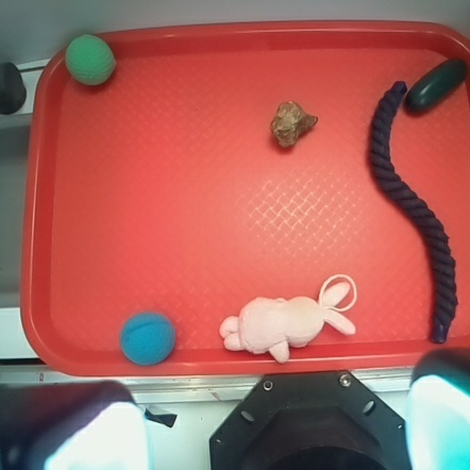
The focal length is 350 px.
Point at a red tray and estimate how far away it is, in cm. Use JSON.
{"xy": [37, 213], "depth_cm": 28.5}
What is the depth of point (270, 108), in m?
0.307
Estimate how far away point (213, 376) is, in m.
0.284
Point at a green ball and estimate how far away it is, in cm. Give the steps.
Pixel: (90, 59)
Opposite edges: (90, 34), (90, 85)
Size in the image = 85 - 34 = 51 px
Real size ≈ 4.4 cm
Depth = focal length * real size / size in the image = 350 * 4.4 / 51 = 30.2 cm
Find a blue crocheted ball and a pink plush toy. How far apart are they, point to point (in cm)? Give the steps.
Blue crocheted ball: pixel (148, 337), depth ≈ 25.3 cm
Pink plush toy: pixel (283, 324), depth ≈ 25.5 cm
Difference across the image ≈ 9.9 cm
Depth difference = 25.5 - 25.3 = 0.2 cm
Distance = sqrt(difference across the image^2 + depth difference^2) = sqrt(9.9^2 + 0.2^2) = 9.9 cm
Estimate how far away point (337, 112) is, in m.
0.309
